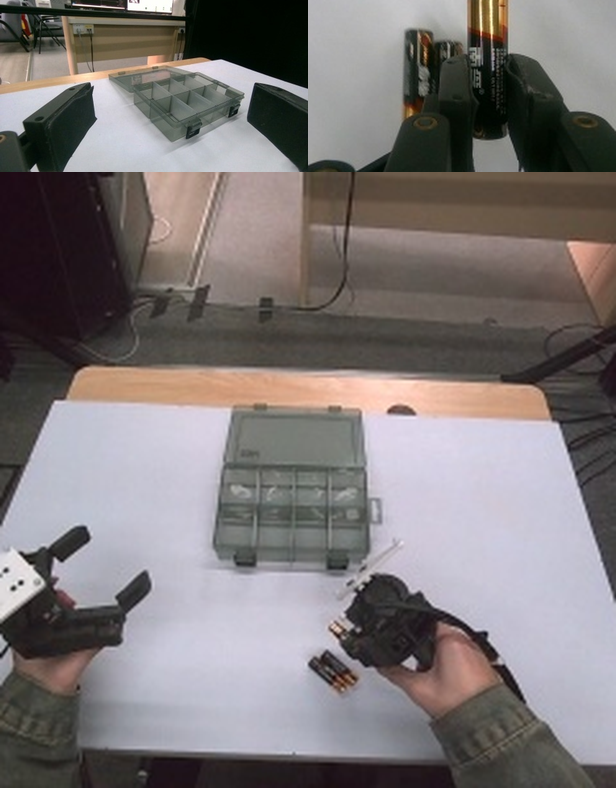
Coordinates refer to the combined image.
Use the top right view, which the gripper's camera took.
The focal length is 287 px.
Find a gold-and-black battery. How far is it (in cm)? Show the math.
Pixel: (489, 62)
Edge pixels: (470, 65), (506, 65)
Size in pixels = 506 - 470 = 36 px
True size: about 1.2 cm
Distance = focal length * true size / size in pixels = 287 * 1.2 / 36 = 9.6 cm
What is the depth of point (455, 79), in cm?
8.6
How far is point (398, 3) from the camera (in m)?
0.151
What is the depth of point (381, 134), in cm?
15.2
